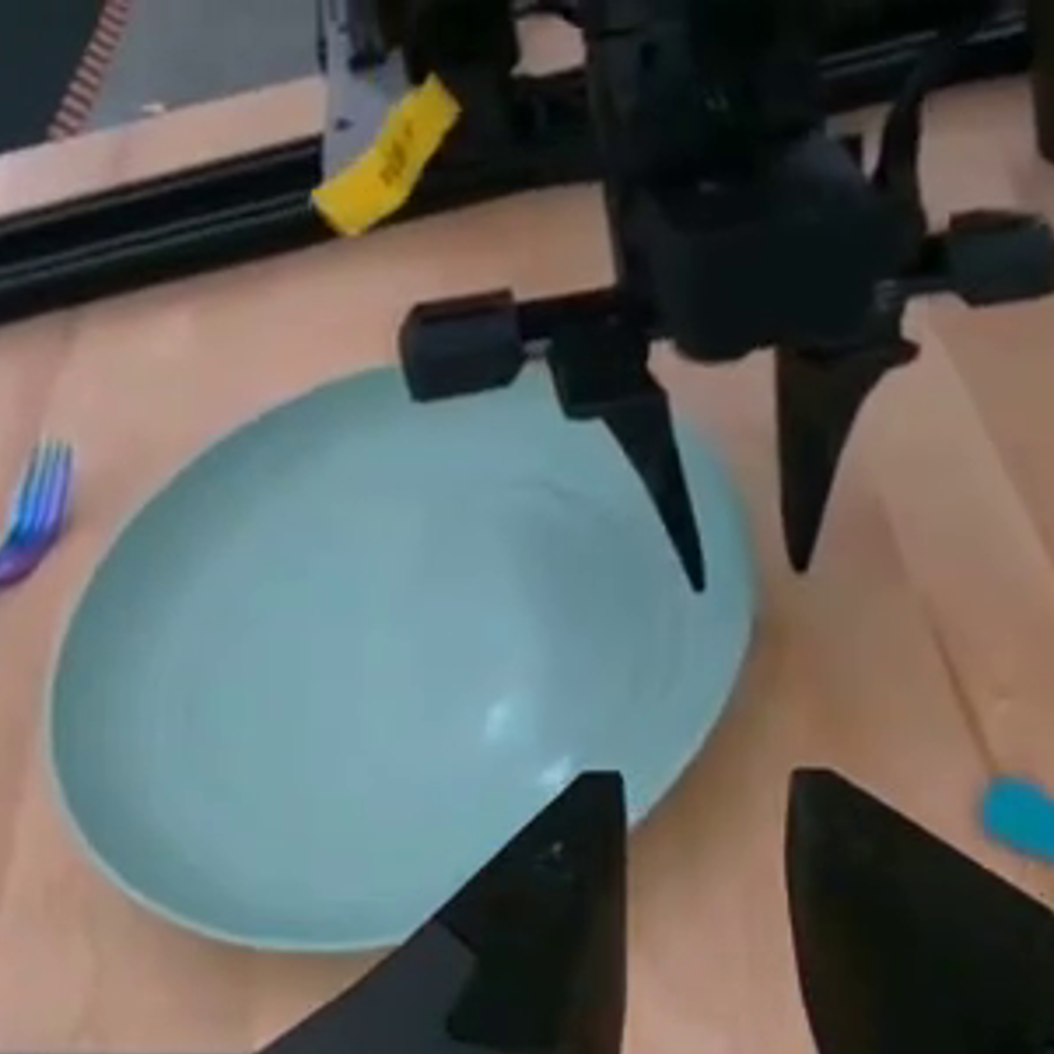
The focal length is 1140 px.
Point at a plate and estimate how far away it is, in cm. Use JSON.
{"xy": [393, 632], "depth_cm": 41.5}
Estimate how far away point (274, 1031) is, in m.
0.338
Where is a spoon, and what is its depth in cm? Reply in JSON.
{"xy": [1031, 821], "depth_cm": 33.0}
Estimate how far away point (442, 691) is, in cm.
39.5
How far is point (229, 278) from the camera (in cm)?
57.3
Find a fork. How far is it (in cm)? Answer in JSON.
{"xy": [43, 488], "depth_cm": 49.2}
